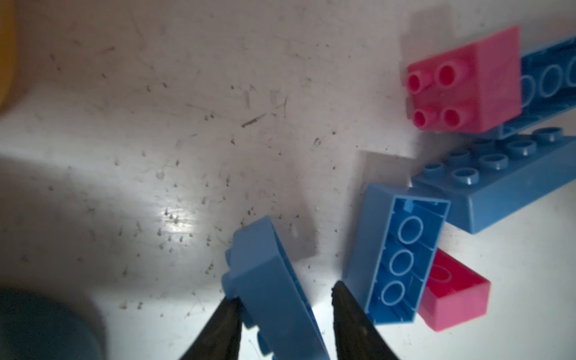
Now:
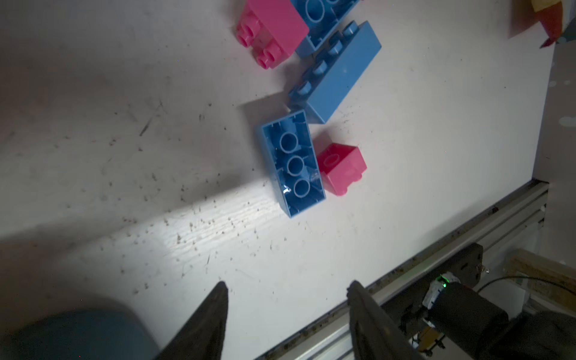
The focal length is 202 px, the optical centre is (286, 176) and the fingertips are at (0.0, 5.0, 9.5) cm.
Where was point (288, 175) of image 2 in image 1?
[385, 268]
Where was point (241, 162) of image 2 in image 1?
[328, 215]
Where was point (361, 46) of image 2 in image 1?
[558, 163]
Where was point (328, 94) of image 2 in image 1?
[494, 201]
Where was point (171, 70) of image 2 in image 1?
[316, 74]
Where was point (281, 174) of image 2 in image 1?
[380, 264]
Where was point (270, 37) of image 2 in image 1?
[471, 97]
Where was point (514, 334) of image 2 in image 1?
out of view
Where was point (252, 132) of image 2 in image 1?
[359, 188]
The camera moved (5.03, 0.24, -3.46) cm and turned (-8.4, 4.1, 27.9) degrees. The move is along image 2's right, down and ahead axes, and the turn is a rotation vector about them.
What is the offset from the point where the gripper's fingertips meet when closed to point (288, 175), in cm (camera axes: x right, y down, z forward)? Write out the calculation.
In image 1: (385, 268)
Lens distortion: small
With the camera's turn undone = (385, 268) rotated by (8.4, -4.1, -27.9) degrees = (387, 184)
Shift in x = 387 - 288 = 99 px
Pixels from centre = 387 - 286 = 101 px
Depth = (focal length · move right - pixels from centre · move ahead) / shift = (202 · 5.03 - 101 · (-3.46)) / 99 = (1016.06 - (-349.46)) / 99 = 1365.52 / 99 = 13.8 cm
Right of the camera = (x - centre x) · depth / focal length = (288 - 286) · 13.8 / 202 = 0.1 cm
Down from the camera = (y - centre y) · depth / focal length = (175 - 176) · 13.8 / 202 = -0.1 cm
Offset = (right, down, depth) - fingertips = (0.1, -0.1, 13.8) - (0.0, 5.0, 9.5) = (0.1, -5.1, 4.3) cm
Is that point where the fingertips would close? no
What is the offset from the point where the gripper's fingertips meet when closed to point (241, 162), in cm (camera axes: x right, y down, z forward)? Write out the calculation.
In image 1: (328, 215)
Lens distortion: small
With the camera's turn undone = (328, 215) rotated by (8.4, -4.1, -27.9) degrees = (319, 166)
Shift in x = 319 - 241 = 78 px
Pixels from centre = 319 - 286 = 33 px
Depth = (focal length · move right - pixels from centre · move ahead) / shift = (202 · 5.03 - 33 · (-3.46)) / 78 = (1016.06 - (-114.18)) / 78 = 1130.24 / 78 = 14.5 cm
Right of the camera = (x - centre x) · depth / focal length = (241 - 286) · 14.5 / 202 = -3.2 cm
Down from the camera = (y - centre y) · depth / focal length = (162 - 176) · 14.5 / 202 = -1.0 cm
Offset = (right, down, depth) - fingertips = (-3.2, -1.0, 14.5) - (0.0, 5.0, 9.5) = (-3.2, -6.0, 5.0) cm
Is that point where the fingertips would close? no
